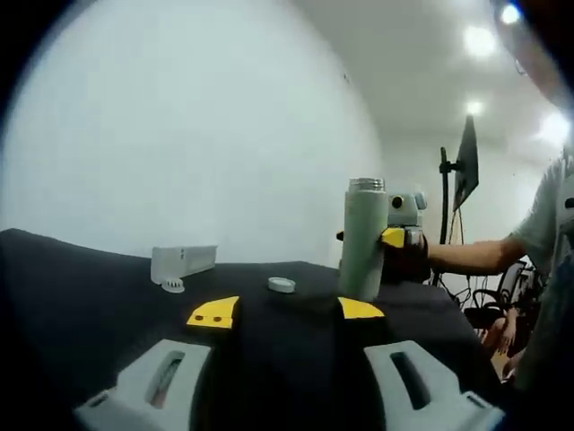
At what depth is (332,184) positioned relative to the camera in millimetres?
1141

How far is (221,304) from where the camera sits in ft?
0.306

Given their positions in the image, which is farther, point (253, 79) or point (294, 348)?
point (253, 79)

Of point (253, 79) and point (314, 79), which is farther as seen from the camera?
point (314, 79)

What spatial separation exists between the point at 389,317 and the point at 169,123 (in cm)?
68.0

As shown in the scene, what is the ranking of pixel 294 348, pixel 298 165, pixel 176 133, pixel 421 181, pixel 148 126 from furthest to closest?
pixel 421 181, pixel 298 165, pixel 176 133, pixel 148 126, pixel 294 348

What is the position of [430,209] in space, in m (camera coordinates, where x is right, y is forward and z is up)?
(1.746, 1.903, 0.079)

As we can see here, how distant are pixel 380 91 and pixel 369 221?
81.36 inches

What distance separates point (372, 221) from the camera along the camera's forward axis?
0.717ft

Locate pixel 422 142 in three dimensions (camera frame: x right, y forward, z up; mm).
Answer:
(1803, 1975, 1002)

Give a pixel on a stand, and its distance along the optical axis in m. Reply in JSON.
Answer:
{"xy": [444, 206], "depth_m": 0.746}

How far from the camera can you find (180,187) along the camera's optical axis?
449mm

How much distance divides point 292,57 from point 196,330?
3.761ft

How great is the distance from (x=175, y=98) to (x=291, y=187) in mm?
593

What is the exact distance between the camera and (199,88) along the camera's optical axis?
43.5 centimetres

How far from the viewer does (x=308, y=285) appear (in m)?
0.486

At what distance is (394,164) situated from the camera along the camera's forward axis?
2243 mm

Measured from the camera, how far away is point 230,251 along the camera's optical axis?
60.1 cm
